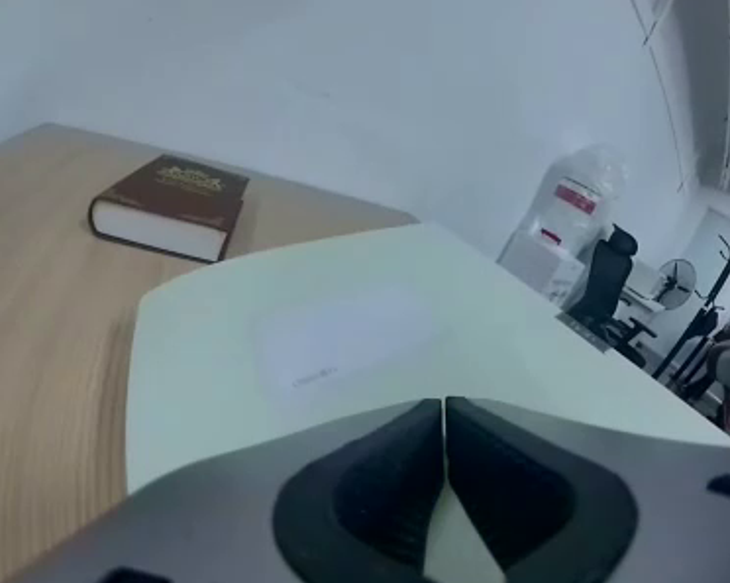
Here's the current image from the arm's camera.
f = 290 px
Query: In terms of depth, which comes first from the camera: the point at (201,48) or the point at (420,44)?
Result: The point at (201,48).
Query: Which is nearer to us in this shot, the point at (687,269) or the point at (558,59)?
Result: The point at (558,59).
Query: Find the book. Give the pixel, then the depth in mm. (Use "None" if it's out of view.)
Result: (169,207), 322mm
